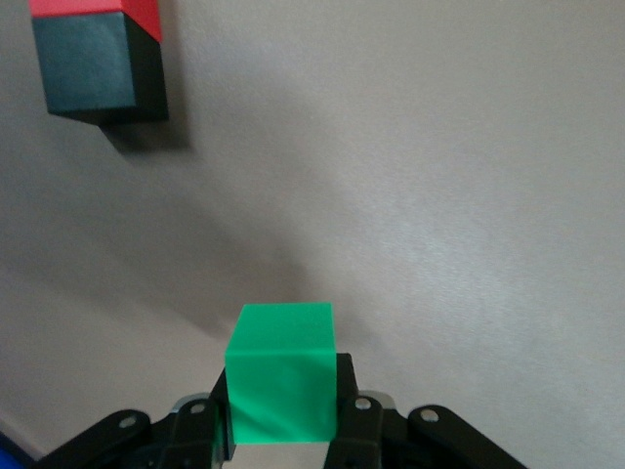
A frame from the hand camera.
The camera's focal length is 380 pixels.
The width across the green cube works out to 3.5 cm.
